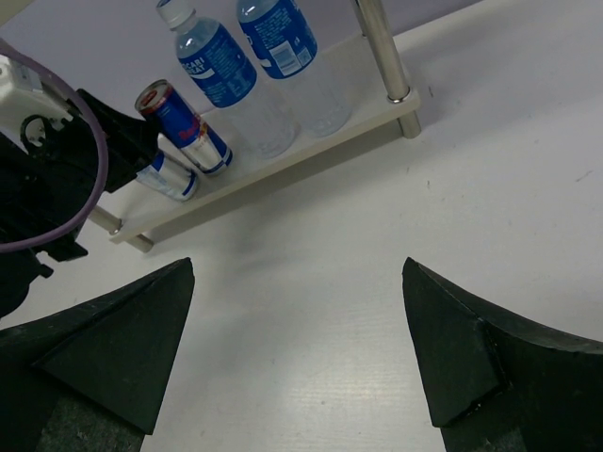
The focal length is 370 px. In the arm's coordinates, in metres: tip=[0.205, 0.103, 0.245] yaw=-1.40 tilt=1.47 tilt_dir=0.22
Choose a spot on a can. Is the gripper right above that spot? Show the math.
Can: at (160, 104)
Where the gripper would land: (427, 380)
Offset right in the image ≈ -0.218 m
Offset up in the image ≈ 0.286 m
Image right, in the arm's axes = (cos(yaw), sin(yaw)) = (cos(-1.40), sin(-1.40)) = (0.170, -0.985)
Image up, in the arm's axes = (-sin(yaw), cos(yaw)) = (0.985, 0.170)
Move = offset right · image right + offset up · image up = -0.218 · (0.170, -0.985) + 0.286 · (0.985, 0.170) = (0.245, 0.263) m
Target = tip + move = (0.205, 0.103) + (0.245, 0.263) = (0.450, 0.366) m
Length of the move = √(0.245² + 0.263²) = 0.359 m
Lined up (within 0.02 m)? 0.359 ≥ 0.02, so no
